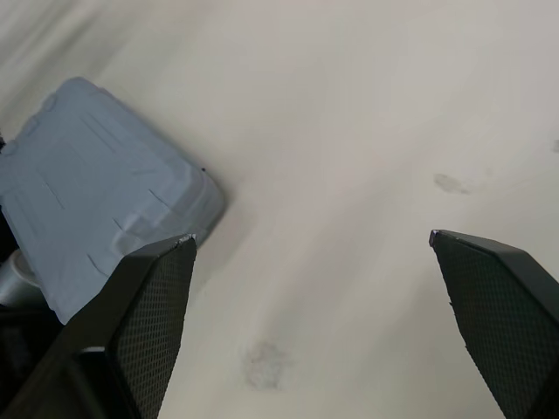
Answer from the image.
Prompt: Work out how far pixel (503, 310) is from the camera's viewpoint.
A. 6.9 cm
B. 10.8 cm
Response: A.

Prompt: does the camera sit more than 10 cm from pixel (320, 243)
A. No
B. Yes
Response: B.

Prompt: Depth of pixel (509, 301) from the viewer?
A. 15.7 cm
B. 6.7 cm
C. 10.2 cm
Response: B.

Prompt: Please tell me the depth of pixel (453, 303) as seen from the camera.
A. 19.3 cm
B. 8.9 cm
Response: B.

